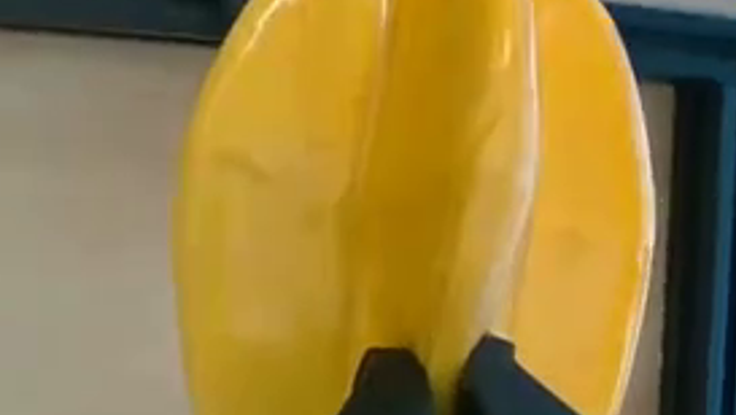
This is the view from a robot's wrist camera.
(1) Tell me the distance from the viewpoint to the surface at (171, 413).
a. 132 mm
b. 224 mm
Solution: b
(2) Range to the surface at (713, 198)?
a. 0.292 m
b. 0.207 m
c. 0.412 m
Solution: a
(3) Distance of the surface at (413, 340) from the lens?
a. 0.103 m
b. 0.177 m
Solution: a
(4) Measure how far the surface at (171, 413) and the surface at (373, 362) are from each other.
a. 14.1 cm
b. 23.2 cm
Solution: a
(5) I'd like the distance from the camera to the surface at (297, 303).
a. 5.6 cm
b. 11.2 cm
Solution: b
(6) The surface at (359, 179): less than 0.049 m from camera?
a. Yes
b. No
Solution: b
